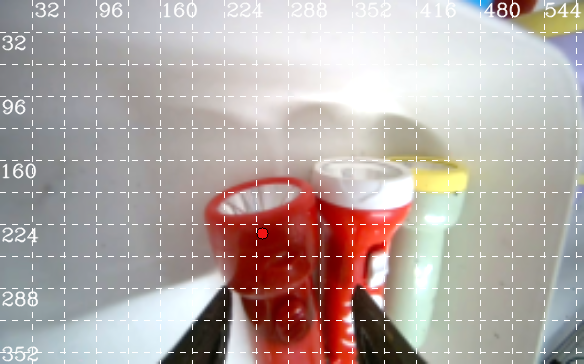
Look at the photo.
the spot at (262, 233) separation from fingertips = 4.2 centimetres
